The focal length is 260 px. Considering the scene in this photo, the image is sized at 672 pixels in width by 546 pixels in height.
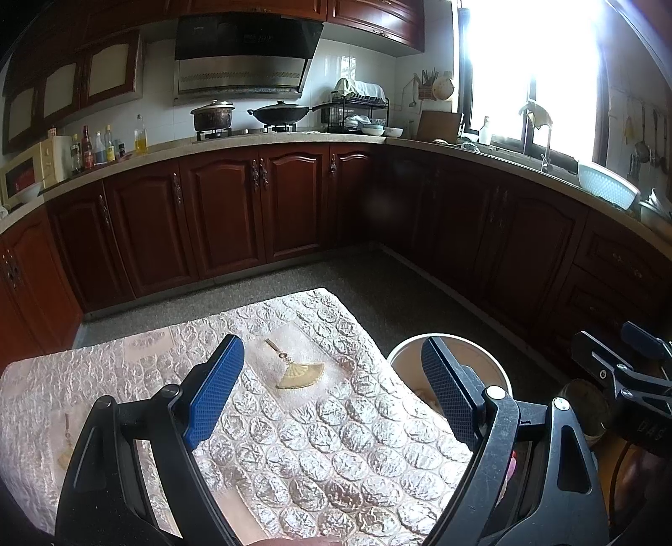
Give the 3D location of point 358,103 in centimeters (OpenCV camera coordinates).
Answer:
(20.2, -129.3, 164.5)

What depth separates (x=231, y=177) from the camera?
3.782 ft

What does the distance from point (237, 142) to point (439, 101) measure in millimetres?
1577

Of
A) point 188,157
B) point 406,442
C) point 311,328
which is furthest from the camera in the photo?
point 188,157

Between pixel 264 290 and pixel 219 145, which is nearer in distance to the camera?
pixel 219 145

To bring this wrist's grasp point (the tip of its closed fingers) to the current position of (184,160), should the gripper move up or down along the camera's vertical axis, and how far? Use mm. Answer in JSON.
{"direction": "up", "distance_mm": 568}

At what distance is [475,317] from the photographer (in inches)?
48.52

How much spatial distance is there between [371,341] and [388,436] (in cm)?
15.5

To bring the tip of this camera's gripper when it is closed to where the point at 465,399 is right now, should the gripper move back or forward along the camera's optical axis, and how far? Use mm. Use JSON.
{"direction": "back", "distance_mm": 62}

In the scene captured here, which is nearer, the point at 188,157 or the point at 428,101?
the point at 188,157

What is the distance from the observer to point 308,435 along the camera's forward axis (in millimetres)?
253

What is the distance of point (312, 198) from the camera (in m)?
1.447

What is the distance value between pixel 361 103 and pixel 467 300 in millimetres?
1568

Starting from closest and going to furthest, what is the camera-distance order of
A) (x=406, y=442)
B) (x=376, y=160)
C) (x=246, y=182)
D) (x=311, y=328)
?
(x=406, y=442) < (x=311, y=328) < (x=246, y=182) < (x=376, y=160)

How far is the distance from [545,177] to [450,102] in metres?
1.221

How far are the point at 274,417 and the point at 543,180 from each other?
1155 millimetres

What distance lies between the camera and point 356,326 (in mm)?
401

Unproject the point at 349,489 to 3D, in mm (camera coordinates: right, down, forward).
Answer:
(16, 207, 185)

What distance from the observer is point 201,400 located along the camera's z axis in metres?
0.064

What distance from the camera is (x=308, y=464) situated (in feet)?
0.712

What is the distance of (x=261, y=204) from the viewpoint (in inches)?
51.51

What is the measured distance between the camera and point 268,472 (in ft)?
0.679

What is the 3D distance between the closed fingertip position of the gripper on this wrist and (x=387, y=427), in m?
0.192

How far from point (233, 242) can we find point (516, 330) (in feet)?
5.047

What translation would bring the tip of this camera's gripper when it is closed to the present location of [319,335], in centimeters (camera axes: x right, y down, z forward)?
(-1.9, 5.9, 26.3)

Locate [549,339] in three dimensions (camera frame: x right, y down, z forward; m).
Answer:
(1.001, 0.295, 0.848)

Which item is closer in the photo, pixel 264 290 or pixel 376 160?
pixel 264 290
